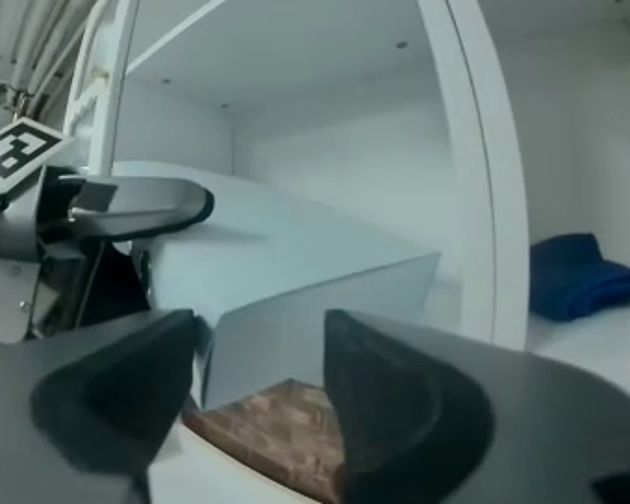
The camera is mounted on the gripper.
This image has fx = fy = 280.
Q: Looking at this photo, what's the depth of point (493, 89) (meters)?
A: That's 0.116 m.
Q: Depth comparison between point (52, 88) and point (28, 278): which is farther?
A: Looks like point (52, 88).
Q: What depth would a depth sensor at the camera report for point (414, 184) (meters)?
A: Somewhere near 0.364 m.
Q: please estimate depth for point (451, 100)
Use meters.
A: The camera is 0.127 m from point (451, 100).
Q: How much distance separates the camera from point (165, 241) (meters)?
A: 0.140 m or so.
Q: Find the distance between point (419, 34) and point (165, 241). Use meters.
A: My estimate is 0.349 m.
Q: Looking at this photo, what's the depth of point (419, 34) (meters)?
A: That's 0.265 m.
